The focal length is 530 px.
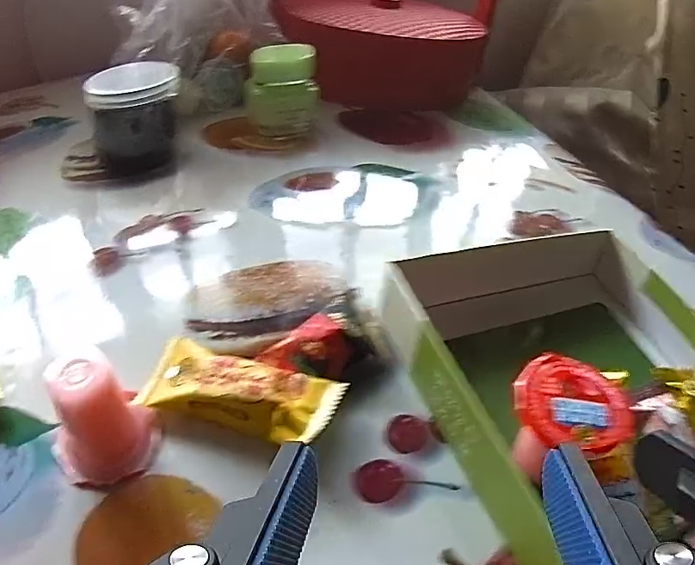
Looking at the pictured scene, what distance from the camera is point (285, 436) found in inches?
7.51

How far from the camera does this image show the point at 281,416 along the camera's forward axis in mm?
194

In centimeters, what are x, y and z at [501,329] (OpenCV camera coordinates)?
(7.8, 2.4, 26.0)

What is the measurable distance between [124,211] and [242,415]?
0.182 metres

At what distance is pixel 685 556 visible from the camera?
63 millimetres

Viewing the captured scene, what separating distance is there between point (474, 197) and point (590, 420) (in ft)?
0.724

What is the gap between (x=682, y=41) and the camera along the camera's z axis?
1.826ft

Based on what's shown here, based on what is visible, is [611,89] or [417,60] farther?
[611,89]

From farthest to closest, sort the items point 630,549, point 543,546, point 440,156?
point 440,156 > point 543,546 > point 630,549

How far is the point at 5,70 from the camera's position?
18.83 inches

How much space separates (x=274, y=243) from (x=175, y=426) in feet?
0.425

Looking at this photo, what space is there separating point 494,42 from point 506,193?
467 millimetres

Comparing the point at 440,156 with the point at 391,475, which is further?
the point at 440,156

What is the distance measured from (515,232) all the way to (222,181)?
0.653 feet

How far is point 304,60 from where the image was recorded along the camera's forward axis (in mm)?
380

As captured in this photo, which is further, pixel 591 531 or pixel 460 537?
pixel 460 537

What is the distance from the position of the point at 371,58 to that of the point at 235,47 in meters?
0.120

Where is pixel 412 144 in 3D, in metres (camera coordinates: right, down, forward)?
(0.050, -0.111, 0.415)

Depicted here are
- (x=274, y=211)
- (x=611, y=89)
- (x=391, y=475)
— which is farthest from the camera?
(x=611, y=89)

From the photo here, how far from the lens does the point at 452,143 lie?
426mm

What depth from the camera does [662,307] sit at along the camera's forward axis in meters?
0.254

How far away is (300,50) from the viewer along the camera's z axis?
0.388 meters

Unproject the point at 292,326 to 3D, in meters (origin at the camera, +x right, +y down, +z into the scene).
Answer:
(-0.027, 0.021, 0.255)
